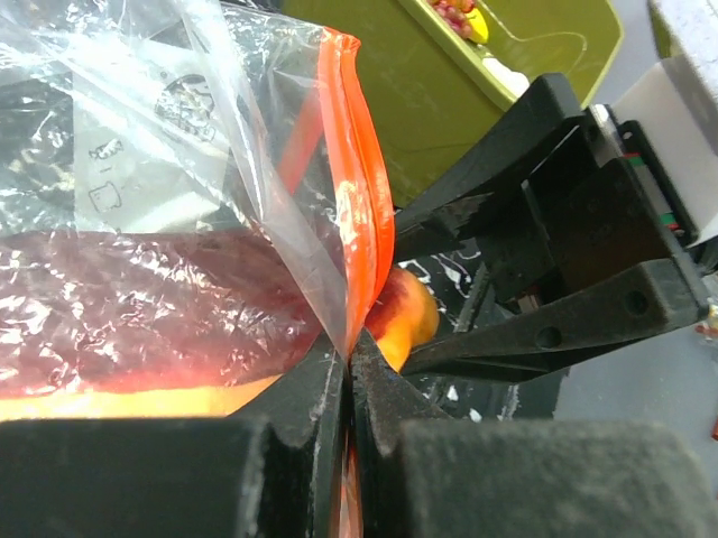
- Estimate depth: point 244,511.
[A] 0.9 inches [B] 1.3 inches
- [B] 1.3 inches
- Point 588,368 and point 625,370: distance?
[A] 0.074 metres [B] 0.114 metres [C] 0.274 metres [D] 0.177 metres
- [A] 0.074 metres
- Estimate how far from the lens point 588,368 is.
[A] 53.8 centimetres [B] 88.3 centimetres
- [A] 53.8 centimetres
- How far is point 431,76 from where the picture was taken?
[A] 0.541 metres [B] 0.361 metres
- [B] 0.361 metres
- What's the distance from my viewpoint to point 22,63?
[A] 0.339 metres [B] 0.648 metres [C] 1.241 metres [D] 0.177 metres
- [D] 0.177 metres
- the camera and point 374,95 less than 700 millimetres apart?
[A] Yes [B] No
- [A] Yes
